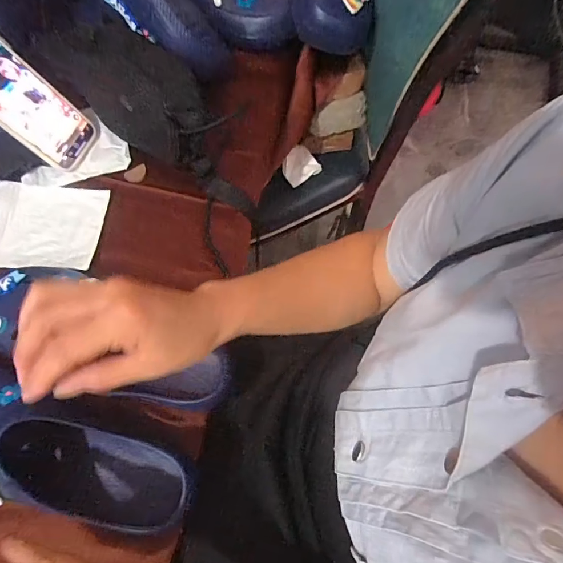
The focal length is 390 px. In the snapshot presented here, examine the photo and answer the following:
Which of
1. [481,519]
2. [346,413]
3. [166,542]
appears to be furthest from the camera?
[166,542]

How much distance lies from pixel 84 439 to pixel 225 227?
29.6cm

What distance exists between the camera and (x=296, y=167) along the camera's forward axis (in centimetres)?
73.5

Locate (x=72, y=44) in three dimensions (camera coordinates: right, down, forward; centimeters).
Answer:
(-27.5, -30.6, 54.7)

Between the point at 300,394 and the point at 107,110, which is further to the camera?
the point at 107,110

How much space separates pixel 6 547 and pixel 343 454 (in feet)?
0.80

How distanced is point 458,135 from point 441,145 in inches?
3.08

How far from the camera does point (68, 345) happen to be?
0.23 m

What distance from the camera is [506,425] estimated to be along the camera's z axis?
0.17 m

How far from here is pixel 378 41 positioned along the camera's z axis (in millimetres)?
622

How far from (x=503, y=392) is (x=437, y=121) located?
1.43 m

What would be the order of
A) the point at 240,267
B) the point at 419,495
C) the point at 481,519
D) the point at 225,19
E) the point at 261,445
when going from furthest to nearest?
the point at 225,19 > the point at 240,267 > the point at 261,445 > the point at 419,495 > the point at 481,519

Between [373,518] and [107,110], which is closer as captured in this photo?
[373,518]

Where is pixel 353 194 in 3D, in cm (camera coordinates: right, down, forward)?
(13.9, -16.2, 78.2)

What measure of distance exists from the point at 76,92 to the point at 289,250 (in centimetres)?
63.9

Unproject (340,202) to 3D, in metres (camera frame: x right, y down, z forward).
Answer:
(0.111, -0.144, 0.768)

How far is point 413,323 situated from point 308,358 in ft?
0.73

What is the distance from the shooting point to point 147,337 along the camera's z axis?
249 mm

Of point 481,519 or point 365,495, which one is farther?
point 365,495

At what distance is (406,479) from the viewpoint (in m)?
0.24

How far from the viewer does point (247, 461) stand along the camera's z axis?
0.42m

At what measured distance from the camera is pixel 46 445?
1.190 ft

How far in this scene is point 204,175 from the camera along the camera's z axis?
0.52 m
